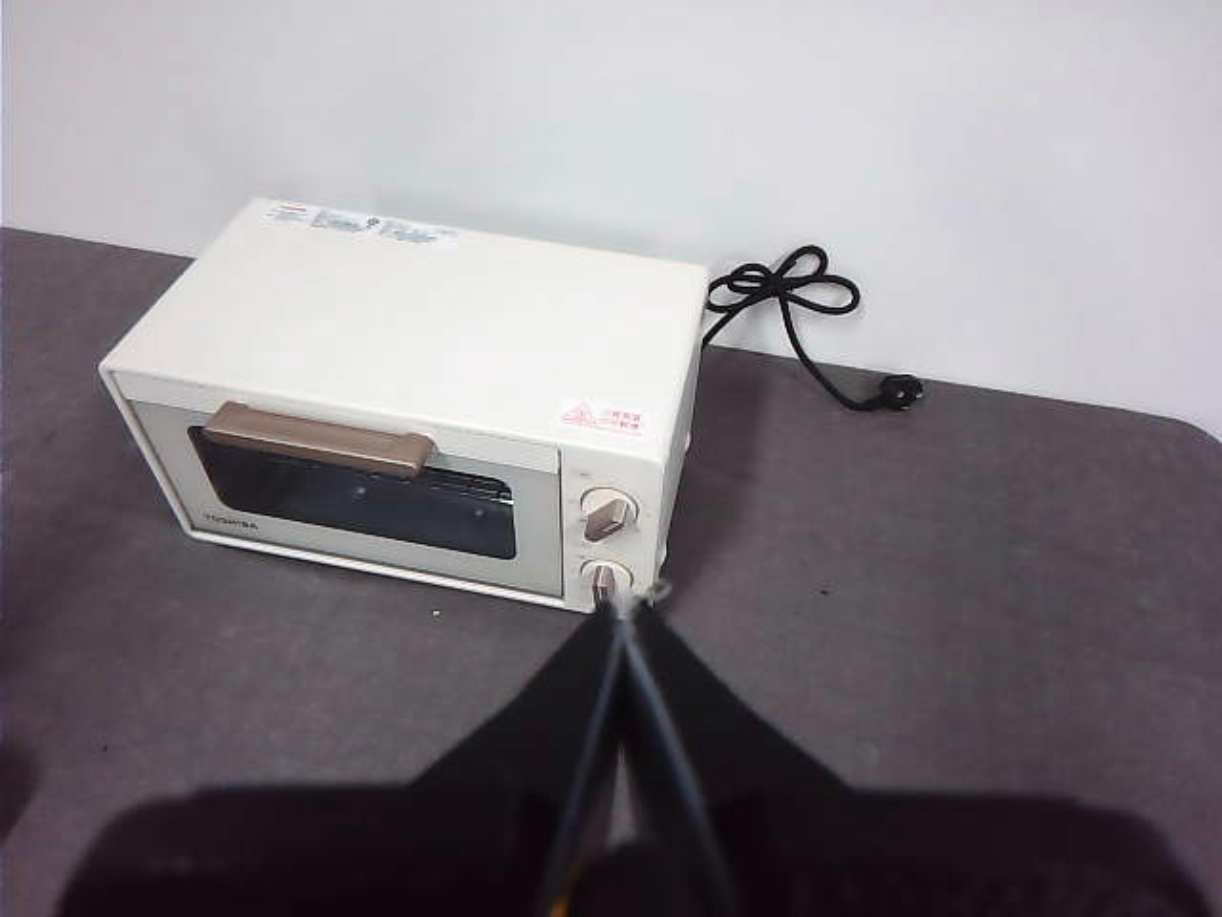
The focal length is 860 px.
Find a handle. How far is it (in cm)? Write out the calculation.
Location: (392, 453)
Opposite edges: (208, 420), (427, 458)
Size in the image = sqrt((427 - 208)**2 + (458 - 420)**2) = 222 px
Actual size ~ 13.8 cm
Depth = focal length * actual size / size in the image = 860 * 13.8 / 222 = 53.5 cm
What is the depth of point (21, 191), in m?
0.94
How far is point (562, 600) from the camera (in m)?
0.64
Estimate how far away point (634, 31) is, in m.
0.70
